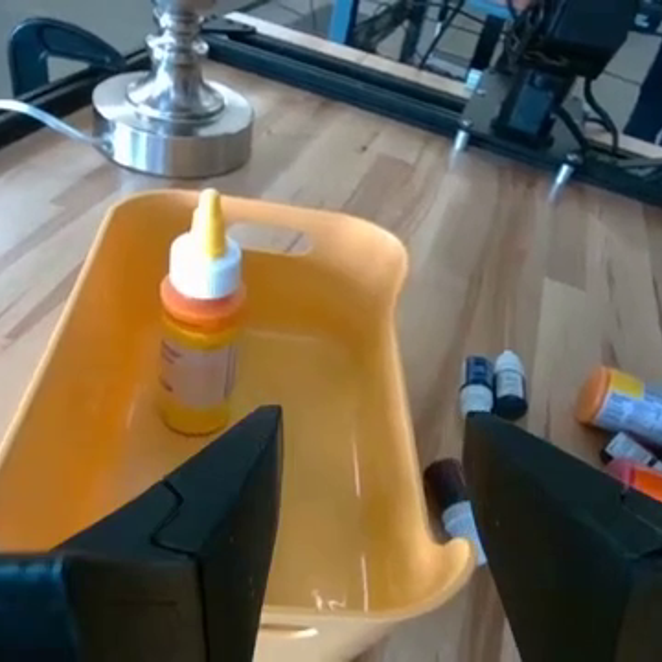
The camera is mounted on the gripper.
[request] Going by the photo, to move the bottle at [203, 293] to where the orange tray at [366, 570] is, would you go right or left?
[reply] right
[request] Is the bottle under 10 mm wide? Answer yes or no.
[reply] no
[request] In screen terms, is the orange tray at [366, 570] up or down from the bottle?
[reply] down
